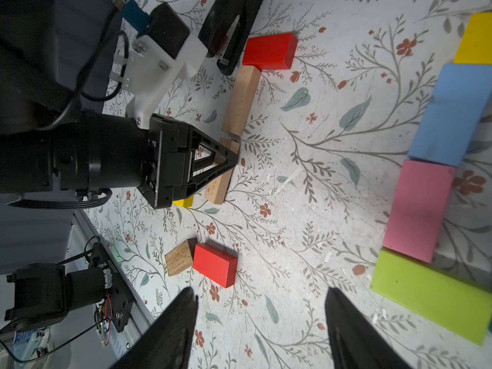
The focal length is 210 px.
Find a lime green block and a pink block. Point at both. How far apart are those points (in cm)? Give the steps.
Lime green block: pixel (450, 301), depth: about 12.8 cm
Pink block: pixel (424, 186), depth: about 14.0 cm
Offset in the image plane: about 6.7 cm
Depth offset = 14.0 - 12.8 = 1.2 cm
Distance = sqrt(offset in the image plane^2 + depth offset^2) = sqrt(6.7^2 + 1.2^2) = 6.8 cm
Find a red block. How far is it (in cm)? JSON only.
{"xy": [270, 51], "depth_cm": 22.3}
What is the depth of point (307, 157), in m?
0.205
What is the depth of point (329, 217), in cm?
18.8
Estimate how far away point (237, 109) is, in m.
0.245
